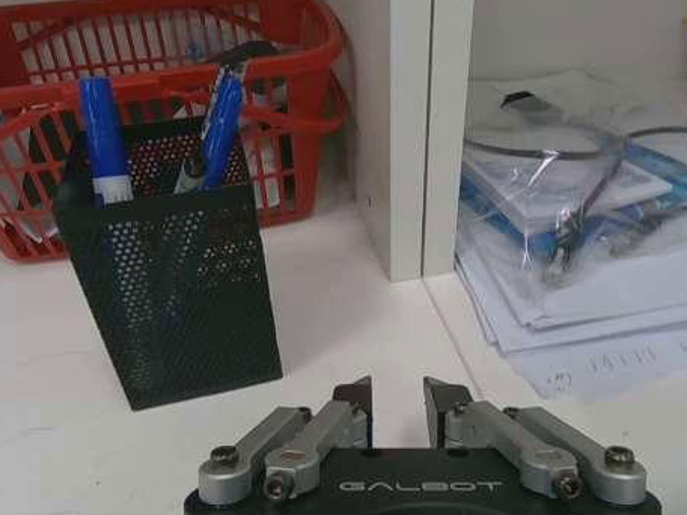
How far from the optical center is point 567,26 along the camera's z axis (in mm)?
523

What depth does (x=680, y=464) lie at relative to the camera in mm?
240

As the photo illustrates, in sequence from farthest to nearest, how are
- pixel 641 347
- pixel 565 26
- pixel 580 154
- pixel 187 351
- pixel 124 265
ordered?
pixel 565 26
pixel 580 154
pixel 641 347
pixel 187 351
pixel 124 265

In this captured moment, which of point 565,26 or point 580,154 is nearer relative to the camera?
point 580,154

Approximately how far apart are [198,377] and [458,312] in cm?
13.9

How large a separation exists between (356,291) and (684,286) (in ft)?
0.59

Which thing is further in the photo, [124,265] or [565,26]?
[565,26]

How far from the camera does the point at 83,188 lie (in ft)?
0.81

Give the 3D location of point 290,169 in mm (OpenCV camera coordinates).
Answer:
(-32, -54, 364)

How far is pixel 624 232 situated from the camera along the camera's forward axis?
33.4 cm

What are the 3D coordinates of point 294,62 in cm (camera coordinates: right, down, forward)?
(-2.5, -10.2, 31.1)

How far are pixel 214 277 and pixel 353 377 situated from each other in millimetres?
87

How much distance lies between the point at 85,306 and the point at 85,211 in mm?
142

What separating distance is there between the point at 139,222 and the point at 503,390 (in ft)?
0.58

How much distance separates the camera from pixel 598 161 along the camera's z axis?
356mm

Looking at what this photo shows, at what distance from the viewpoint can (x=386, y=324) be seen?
0.32 metres

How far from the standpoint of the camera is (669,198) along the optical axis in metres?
0.36

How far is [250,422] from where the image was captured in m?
0.27

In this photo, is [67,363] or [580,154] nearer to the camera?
[67,363]

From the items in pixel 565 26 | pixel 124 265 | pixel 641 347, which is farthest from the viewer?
pixel 565 26

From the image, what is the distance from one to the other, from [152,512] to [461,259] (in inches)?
8.06

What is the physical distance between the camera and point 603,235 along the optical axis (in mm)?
327

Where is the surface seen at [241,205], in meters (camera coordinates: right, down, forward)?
(-0.039, -0.020, 0.228)
